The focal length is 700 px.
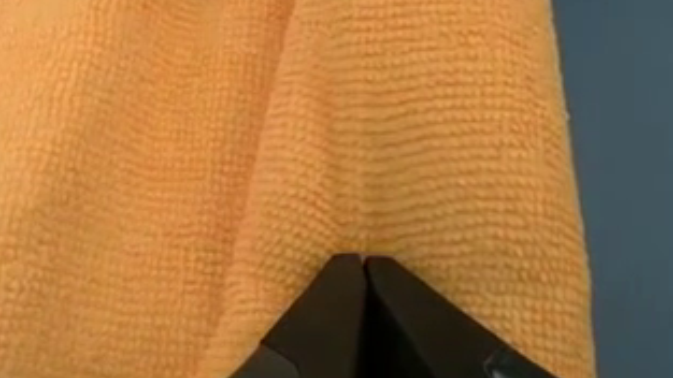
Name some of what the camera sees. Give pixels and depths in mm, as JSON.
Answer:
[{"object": "roll", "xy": [437, 80], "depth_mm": 112}]

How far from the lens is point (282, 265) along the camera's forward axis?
11.0 cm

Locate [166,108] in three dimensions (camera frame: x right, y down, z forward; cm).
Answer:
(-3.4, -1.6, 13.8)

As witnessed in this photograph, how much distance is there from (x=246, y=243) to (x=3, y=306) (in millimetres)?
42

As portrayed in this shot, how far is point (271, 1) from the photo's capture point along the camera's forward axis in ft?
0.505

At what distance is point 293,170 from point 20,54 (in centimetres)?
6.5

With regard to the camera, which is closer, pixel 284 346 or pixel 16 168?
pixel 284 346

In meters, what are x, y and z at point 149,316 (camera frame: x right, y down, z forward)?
(-0.033, 0.022, 0.120)

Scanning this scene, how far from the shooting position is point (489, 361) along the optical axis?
72mm

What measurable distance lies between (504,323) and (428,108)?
0.035 m

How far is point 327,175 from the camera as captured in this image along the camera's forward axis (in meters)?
0.113

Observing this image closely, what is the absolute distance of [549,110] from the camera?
0.367ft

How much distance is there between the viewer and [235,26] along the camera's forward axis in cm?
15.0

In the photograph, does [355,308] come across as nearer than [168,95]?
Yes

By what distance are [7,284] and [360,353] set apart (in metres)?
0.068

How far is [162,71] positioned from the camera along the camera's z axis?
141mm

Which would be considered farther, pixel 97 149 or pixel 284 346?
pixel 97 149

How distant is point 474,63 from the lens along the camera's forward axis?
11.2cm
